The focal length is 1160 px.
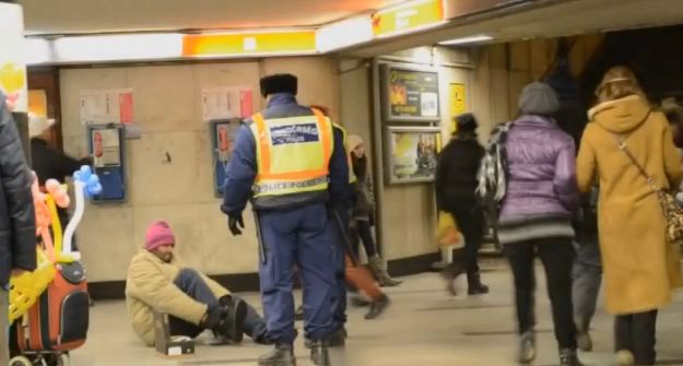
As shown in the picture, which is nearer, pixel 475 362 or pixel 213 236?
pixel 475 362

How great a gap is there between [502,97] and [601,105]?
27.9ft

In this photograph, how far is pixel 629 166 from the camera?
18.1ft

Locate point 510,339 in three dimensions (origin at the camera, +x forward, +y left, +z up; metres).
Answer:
(7.48, -1.10, -1.01)

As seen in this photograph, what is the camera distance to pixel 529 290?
6.27 metres

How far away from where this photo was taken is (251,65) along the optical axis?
438 inches

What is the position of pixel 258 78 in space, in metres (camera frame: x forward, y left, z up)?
(11.12, 0.80, 1.01)

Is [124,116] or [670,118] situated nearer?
[670,118]

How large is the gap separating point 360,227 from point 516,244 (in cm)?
456

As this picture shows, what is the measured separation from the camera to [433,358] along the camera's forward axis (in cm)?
689

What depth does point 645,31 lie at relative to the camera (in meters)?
16.3

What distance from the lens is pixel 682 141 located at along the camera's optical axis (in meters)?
7.14

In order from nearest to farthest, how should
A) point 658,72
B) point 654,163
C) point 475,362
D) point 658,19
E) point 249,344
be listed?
1. point 654,163
2. point 475,362
3. point 249,344
4. point 658,19
5. point 658,72

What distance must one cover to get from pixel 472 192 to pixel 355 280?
1.64m

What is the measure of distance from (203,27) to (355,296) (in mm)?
3196

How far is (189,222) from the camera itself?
439 inches

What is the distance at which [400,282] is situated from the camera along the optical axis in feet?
37.3

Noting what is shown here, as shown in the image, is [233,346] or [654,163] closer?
[654,163]

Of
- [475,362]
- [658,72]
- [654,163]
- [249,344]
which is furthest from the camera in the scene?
[658,72]

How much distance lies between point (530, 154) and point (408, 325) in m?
2.70

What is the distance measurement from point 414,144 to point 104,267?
350cm

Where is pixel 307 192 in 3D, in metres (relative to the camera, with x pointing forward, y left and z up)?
(6.30, 0.18, -0.05)

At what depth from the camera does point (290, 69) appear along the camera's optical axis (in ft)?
36.6
